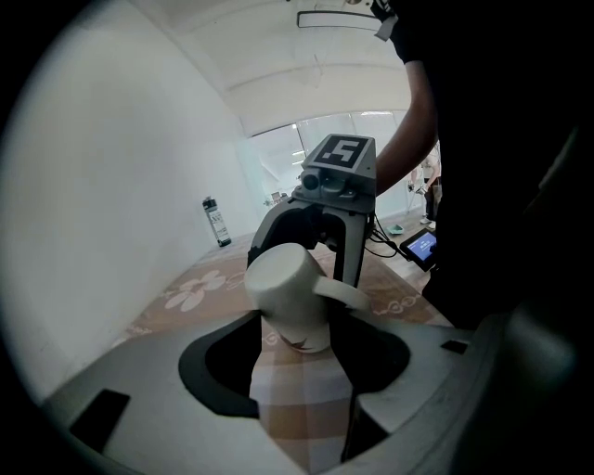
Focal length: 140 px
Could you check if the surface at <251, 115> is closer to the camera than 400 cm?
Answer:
Yes
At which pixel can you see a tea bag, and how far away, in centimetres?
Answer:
I can't answer that: there isn't a tea bag in the photo.
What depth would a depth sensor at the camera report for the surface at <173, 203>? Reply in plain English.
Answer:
The surface at <173, 203> has a depth from the camera of 48.0 cm.
